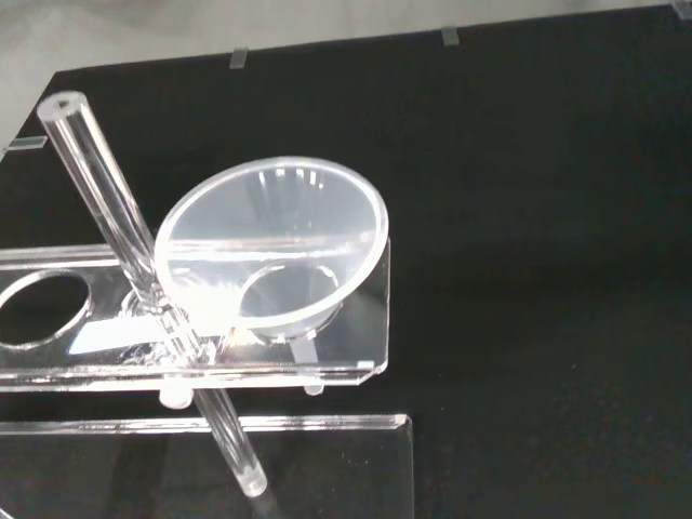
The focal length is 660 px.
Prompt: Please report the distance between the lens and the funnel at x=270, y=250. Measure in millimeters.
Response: 299 mm

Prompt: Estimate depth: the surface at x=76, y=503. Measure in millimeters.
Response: 427 mm

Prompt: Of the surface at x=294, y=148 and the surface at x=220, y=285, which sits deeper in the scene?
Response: the surface at x=294, y=148

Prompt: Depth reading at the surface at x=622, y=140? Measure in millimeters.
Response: 626 mm

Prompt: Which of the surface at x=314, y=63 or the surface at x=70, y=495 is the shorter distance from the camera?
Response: the surface at x=70, y=495

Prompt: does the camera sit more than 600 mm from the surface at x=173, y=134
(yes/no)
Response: yes

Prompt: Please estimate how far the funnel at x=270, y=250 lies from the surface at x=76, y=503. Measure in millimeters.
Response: 247 mm

